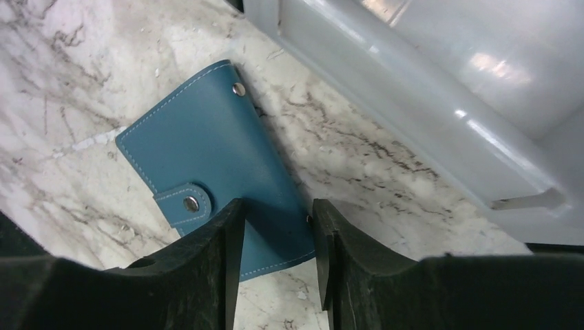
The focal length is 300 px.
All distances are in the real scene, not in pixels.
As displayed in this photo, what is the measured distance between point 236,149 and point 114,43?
0.104 metres

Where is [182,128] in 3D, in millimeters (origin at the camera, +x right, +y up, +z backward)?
(-55, 19, -147)

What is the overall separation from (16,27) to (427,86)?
26.1cm

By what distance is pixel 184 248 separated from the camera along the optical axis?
84mm

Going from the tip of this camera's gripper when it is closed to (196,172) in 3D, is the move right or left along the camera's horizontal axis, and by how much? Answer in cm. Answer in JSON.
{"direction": "left", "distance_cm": 4.3}

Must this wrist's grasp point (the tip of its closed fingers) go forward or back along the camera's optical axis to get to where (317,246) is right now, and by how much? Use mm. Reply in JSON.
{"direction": "back", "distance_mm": 19}

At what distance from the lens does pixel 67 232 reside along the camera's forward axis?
0.253 meters

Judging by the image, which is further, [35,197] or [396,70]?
[35,197]

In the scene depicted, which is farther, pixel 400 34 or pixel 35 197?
pixel 35 197

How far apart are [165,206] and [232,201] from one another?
0.168 feet

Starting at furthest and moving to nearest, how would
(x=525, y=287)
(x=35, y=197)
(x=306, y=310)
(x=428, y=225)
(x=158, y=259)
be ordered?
(x=35, y=197) → (x=306, y=310) → (x=428, y=225) → (x=158, y=259) → (x=525, y=287)

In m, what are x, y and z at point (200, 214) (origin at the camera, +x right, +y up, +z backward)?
(-0.050, -0.025, -0.159)

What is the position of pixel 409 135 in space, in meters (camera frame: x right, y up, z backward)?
(0.037, 0.010, -0.096)

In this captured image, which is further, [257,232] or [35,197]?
[35,197]

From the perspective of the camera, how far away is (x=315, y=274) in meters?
0.169

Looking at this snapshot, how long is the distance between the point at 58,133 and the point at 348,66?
0.744ft

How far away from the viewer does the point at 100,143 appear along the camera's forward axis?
202 mm

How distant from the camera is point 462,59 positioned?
0.368ft

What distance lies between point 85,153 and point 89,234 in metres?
0.074

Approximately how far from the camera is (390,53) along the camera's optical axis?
3.26 inches

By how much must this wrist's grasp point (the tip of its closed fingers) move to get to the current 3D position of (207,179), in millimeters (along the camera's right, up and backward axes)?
(-37, 12, -3)

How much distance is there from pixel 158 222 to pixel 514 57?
0.214 metres

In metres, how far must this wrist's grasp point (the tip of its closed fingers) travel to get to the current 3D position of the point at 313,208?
0.016

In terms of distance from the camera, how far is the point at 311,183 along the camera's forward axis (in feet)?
0.498

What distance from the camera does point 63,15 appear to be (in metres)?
0.180

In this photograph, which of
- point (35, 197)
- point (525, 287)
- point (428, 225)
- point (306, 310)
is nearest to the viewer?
point (525, 287)

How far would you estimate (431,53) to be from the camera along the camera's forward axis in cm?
11.5
